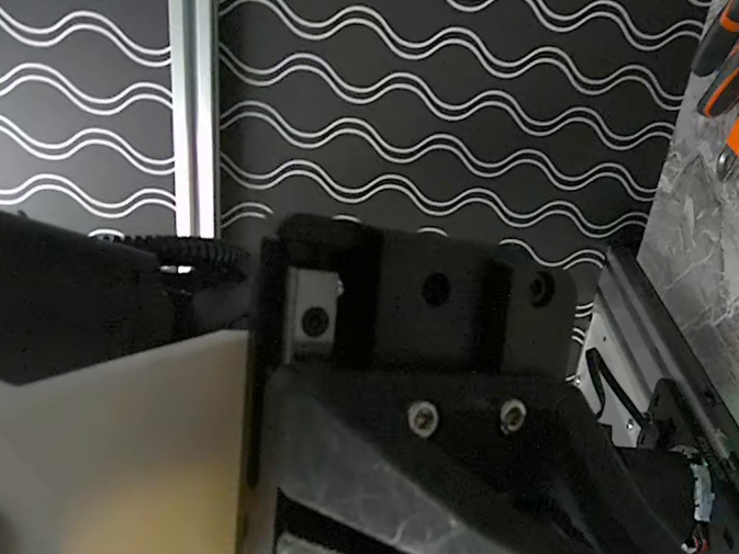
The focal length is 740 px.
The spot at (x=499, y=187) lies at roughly 70.4 cm from the camera.
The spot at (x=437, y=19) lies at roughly 64.9 cm from the camera.
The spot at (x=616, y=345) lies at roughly 67.1 cm from the camera.
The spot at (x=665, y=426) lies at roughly 51.2 cm from the camera.
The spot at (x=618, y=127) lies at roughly 67.5 cm from the camera.
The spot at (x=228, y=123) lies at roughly 68.9 cm from the camera.
